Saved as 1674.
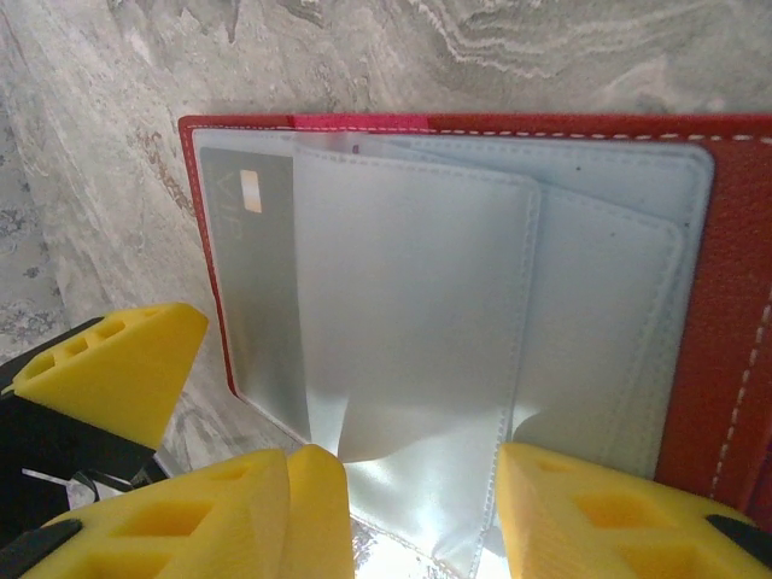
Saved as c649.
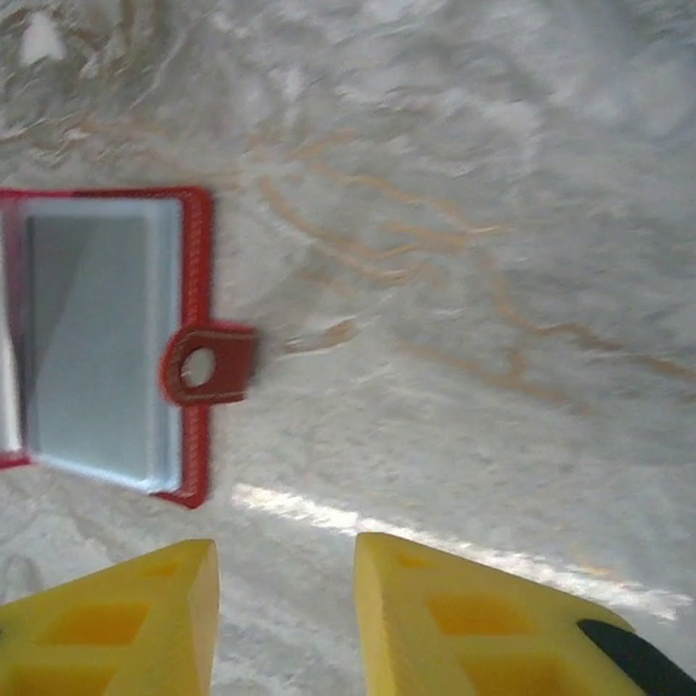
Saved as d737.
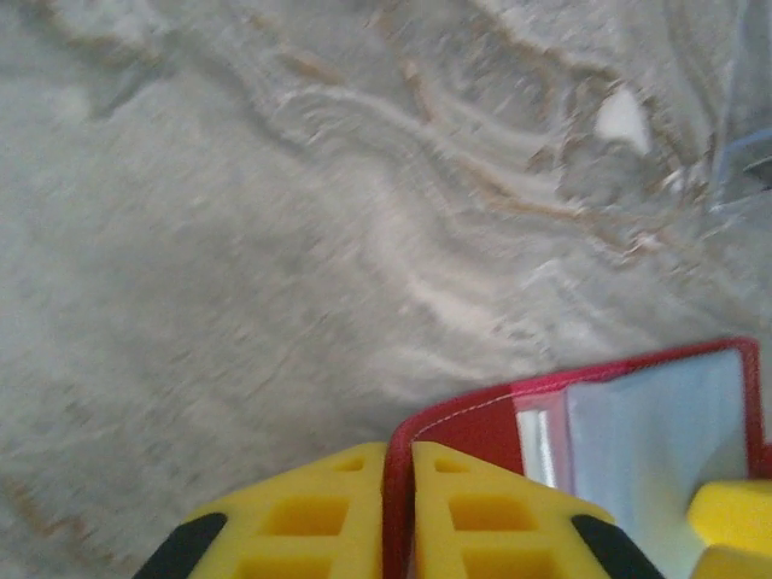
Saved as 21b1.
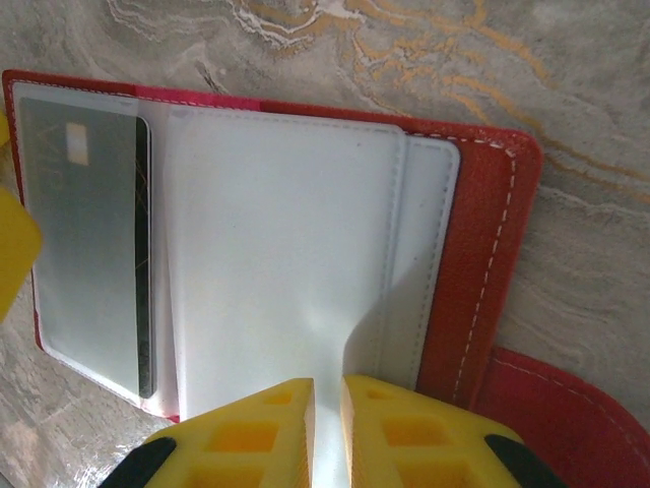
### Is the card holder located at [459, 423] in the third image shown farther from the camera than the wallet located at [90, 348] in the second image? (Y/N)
N

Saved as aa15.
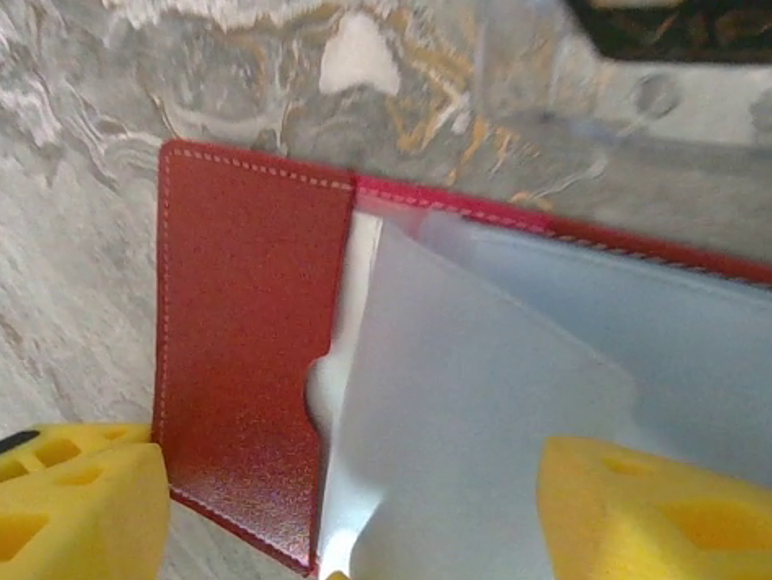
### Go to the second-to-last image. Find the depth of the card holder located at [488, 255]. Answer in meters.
roughly 0.072 metres

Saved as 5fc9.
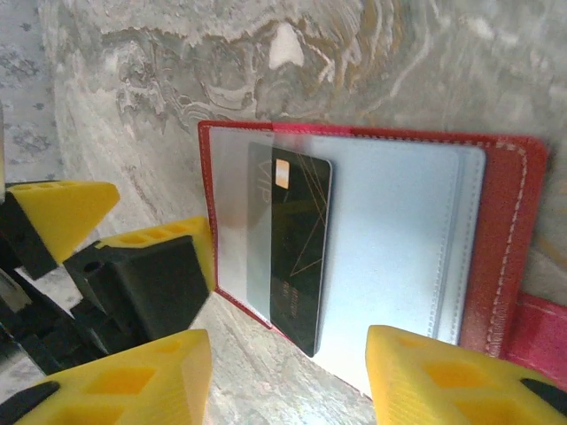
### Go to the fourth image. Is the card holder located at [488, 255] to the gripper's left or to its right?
right

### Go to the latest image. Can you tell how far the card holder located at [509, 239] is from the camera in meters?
roughly 0.091 metres

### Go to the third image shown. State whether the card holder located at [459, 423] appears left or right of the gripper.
right

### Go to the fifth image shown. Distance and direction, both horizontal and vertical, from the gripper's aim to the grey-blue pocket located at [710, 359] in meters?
right 0.059 metres and up 0.008 metres

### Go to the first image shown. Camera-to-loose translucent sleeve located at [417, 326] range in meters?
roughly 0.101 metres

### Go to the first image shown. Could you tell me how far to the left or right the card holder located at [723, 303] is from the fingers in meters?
right 0.043 metres

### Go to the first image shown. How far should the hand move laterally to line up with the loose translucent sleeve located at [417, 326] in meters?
right 0.005 metres

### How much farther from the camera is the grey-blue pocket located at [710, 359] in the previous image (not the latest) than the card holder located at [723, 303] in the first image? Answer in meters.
0.042 metres

